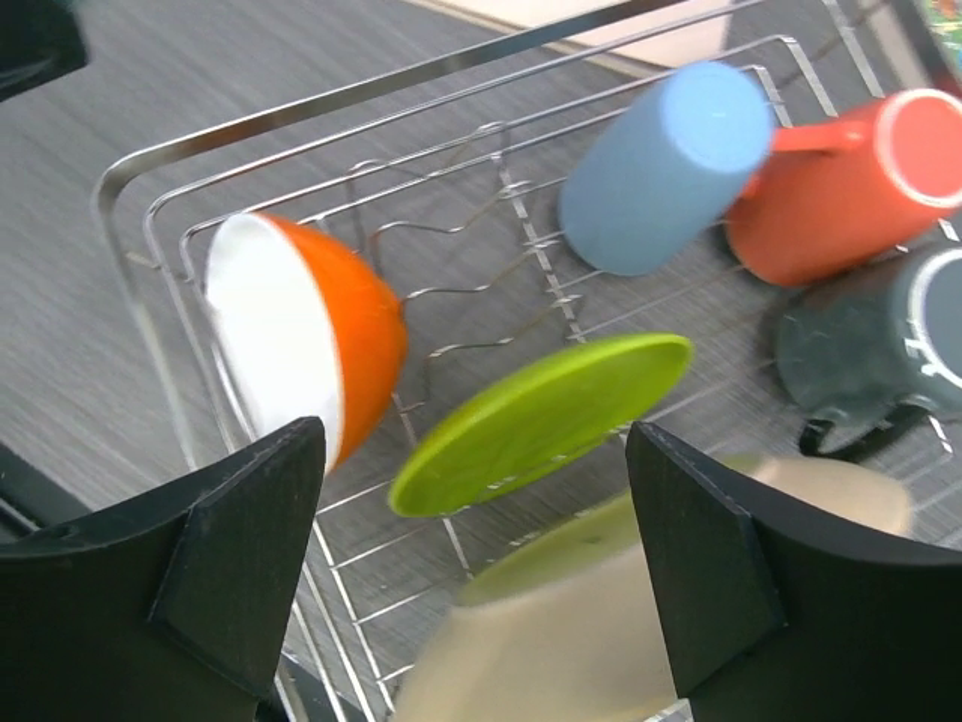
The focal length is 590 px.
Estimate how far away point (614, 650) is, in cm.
16.1
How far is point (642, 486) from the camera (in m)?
0.133
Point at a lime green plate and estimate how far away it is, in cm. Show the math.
Pixel: (541, 423)
Endpoints: (390, 500), (687, 339)
Span in the image = sqrt((687 - 390)^2 + (500 - 339)^2) = 338 px
Real span: about 13.5 cm
Distance from the camera = focal length * real span / span in the image = 590 * 13.5 / 338 = 23.6 cm
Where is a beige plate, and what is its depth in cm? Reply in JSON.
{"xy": [602, 634], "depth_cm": 16.6}
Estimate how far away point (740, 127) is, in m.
0.244
